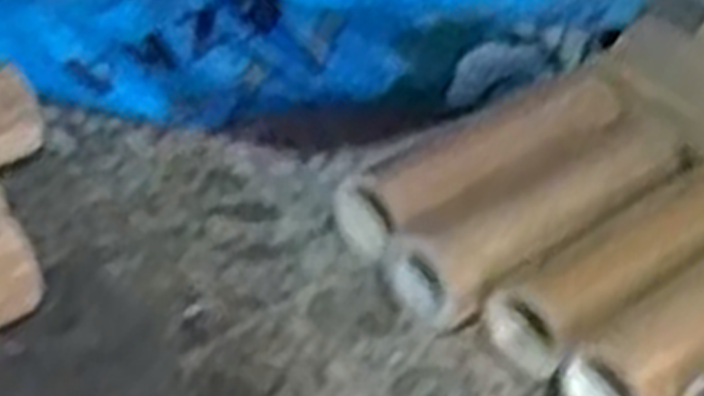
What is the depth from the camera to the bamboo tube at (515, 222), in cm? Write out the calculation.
Opposite edges: (397, 301), (664, 124)
Actual span across the view ≈ 17.4 cm
Apparent span = √((664 − 397)² + (301 − 124)²) = 320 px
Focal length ≈ 1680 px
Distance from the camera = focal length × actual span / apparent span = 1680 × 17.4 / 320 = 91.3 cm
